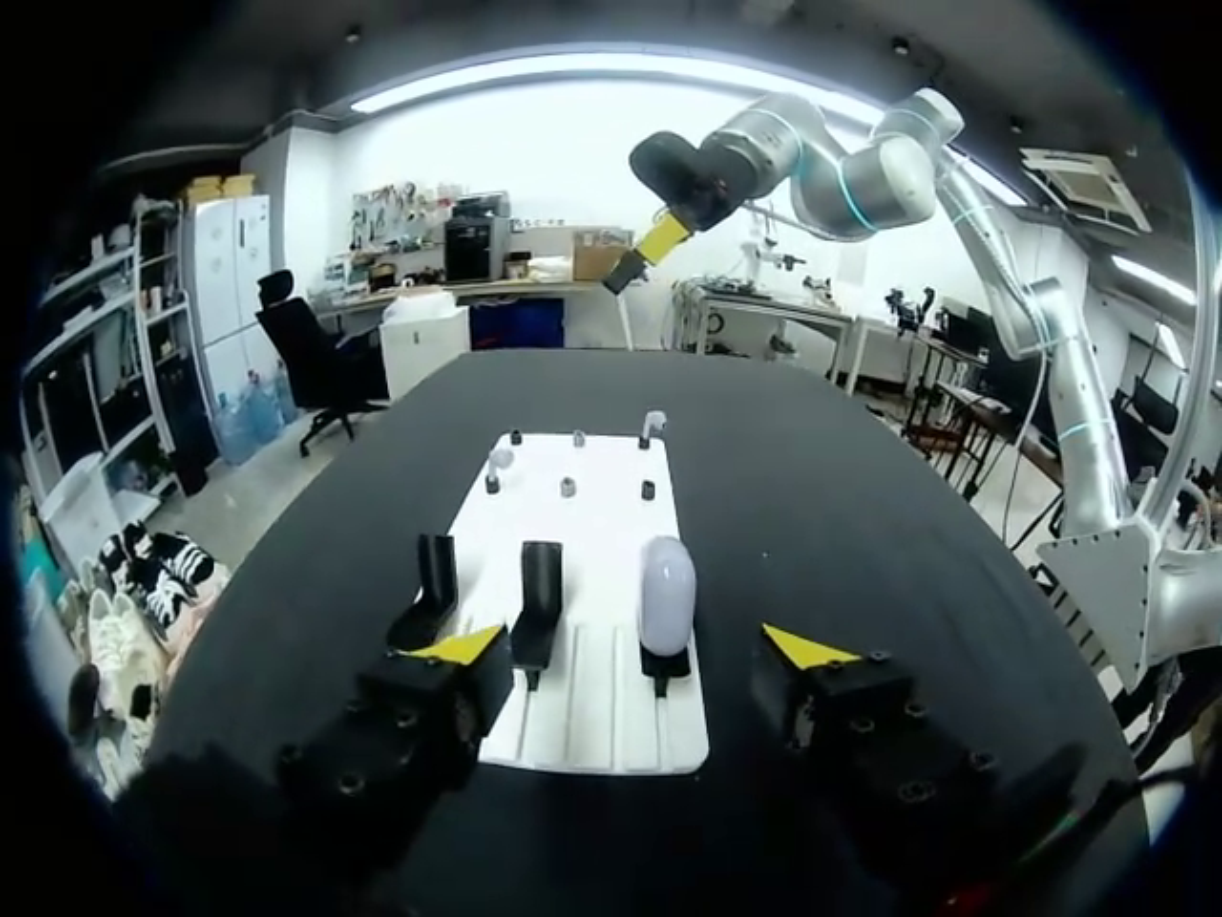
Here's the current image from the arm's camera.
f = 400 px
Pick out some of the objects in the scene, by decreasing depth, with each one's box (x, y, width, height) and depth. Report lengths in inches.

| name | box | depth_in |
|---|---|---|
| cardboard box | [573, 229, 59, 52] | 82.4 |
| black office chair | [258, 271, 132, 186] | 66.4 |
| white plastic board | [443, 434, 265, 342] | 6.4 |
| white capsule-shaped object | [638, 537, 59, 120] | 6.2 |

